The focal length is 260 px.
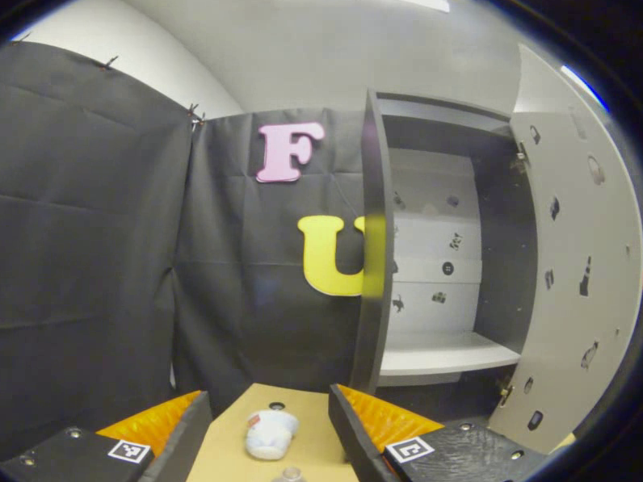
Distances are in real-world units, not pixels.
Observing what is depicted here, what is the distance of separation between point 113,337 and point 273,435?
63.5 cm

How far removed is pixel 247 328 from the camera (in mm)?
892

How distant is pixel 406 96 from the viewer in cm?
52.1

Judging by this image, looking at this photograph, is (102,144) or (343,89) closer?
(102,144)

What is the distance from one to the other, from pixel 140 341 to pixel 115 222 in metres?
0.508

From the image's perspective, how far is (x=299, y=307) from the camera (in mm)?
897

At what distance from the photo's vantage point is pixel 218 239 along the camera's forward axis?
963mm

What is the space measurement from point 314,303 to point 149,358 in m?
0.683

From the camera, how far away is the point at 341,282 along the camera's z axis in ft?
2.914

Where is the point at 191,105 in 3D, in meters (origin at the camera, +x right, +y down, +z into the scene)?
(-0.673, -0.904, 1.140)

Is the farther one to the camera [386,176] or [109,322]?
[109,322]

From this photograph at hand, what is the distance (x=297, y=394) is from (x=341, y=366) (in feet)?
0.684

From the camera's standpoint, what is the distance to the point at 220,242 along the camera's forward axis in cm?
96.0

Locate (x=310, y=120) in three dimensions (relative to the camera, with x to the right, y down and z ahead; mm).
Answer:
(-24, -651, 1111)

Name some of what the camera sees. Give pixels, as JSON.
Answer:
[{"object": "dark cabinet", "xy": [372, 250]}]

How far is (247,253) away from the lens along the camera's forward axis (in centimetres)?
94.8

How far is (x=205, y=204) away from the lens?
3.234ft

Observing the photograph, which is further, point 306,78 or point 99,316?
point 306,78
